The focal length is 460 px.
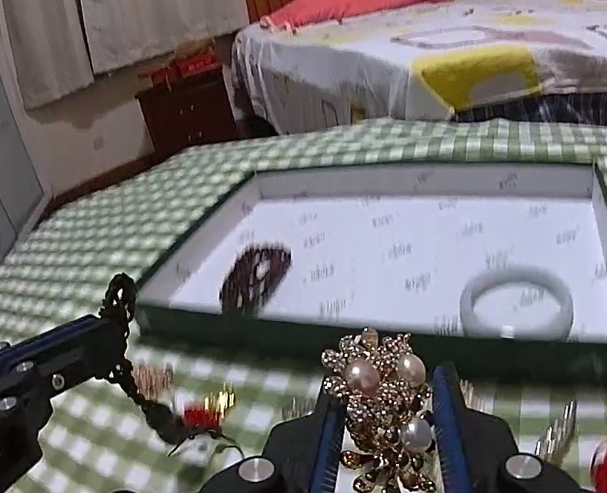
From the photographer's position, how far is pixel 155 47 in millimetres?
2214

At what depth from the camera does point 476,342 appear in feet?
0.641

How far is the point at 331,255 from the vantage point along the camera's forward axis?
1.133 ft

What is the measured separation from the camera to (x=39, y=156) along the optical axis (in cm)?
234.5

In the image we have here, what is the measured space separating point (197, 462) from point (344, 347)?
0.465 feet

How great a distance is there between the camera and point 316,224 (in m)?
0.392

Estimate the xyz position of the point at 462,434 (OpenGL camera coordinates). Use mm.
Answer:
(30, -37, -81)

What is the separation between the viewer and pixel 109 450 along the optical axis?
236mm

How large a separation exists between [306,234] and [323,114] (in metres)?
0.729

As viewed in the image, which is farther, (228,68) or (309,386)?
(228,68)

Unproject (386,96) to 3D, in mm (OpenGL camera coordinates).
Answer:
(125, 238, -685)

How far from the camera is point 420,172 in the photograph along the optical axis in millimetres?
381

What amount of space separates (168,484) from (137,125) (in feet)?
8.321

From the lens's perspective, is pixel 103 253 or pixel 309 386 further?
pixel 103 253

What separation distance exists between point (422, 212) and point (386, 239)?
0.156 ft

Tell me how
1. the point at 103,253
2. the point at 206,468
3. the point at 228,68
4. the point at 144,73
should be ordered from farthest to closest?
1. the point at 228,68
2. the point at 144,73
3. the point at 103,253
4. the point at 206,468

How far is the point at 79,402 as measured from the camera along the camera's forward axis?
27.8 cm

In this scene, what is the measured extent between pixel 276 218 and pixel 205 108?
193.7 centimetres

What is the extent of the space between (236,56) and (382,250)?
7.289ft

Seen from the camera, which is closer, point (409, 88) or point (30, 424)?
point (30, 424)

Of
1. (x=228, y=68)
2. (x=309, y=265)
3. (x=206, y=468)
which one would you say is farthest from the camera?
(x=228, y=68)

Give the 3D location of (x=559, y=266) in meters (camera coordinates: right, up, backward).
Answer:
(0.167, -0.012, -0.265)

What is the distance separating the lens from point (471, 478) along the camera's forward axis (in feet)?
0.228
